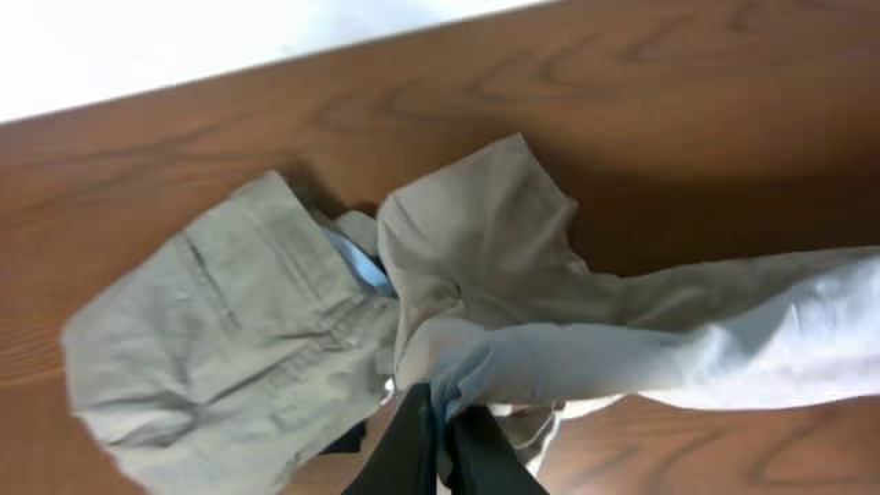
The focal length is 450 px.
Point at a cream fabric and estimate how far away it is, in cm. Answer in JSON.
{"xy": [227, 349], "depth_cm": 37.0}
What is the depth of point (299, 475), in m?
0.46
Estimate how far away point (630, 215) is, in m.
0.49
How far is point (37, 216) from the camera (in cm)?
56.0
